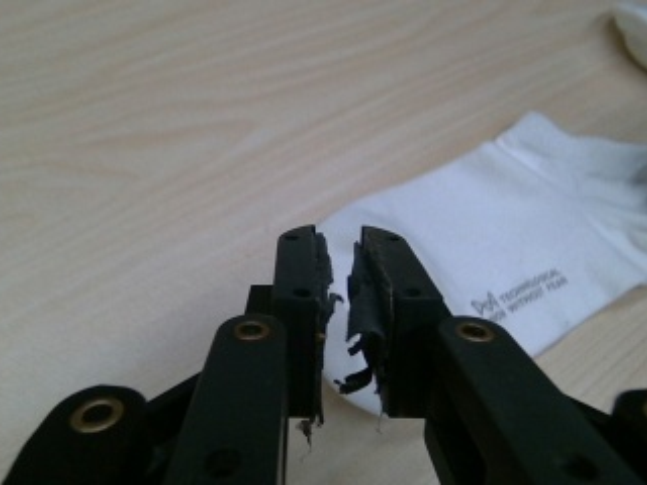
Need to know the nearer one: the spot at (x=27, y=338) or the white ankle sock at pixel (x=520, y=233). spot at (x=27, y=338)
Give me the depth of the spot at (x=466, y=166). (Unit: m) 0.20
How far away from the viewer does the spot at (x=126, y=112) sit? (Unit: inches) 7
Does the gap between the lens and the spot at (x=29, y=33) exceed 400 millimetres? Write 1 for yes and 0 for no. 0
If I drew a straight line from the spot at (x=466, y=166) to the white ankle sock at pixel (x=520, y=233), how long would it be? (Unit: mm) 38
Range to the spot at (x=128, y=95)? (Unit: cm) 19
